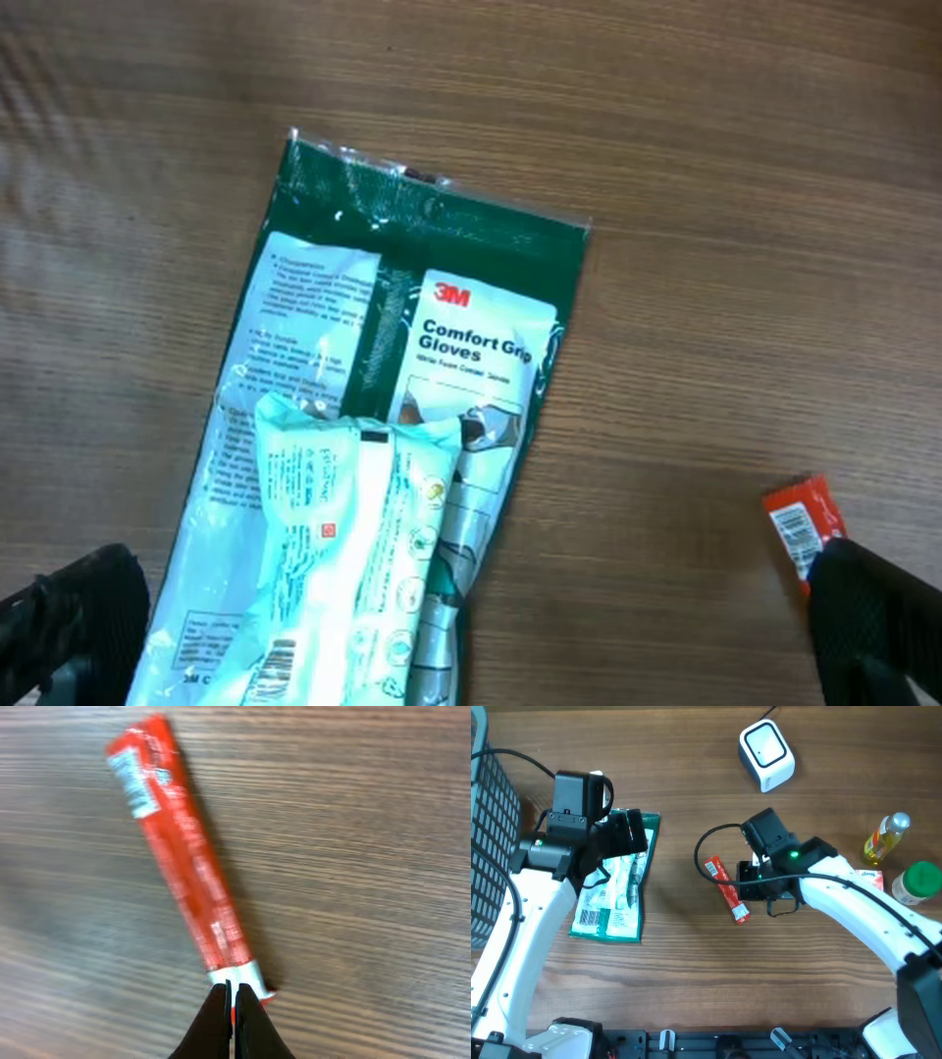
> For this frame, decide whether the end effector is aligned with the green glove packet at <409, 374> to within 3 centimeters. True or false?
false
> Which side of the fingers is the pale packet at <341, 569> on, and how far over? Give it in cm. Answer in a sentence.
To line the gripper up with the pale packet at <341, 569>, it needs to move 5.0 centimeters to the left.
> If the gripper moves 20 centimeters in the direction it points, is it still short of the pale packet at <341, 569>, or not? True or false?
false
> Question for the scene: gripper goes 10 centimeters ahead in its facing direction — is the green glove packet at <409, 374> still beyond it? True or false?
true
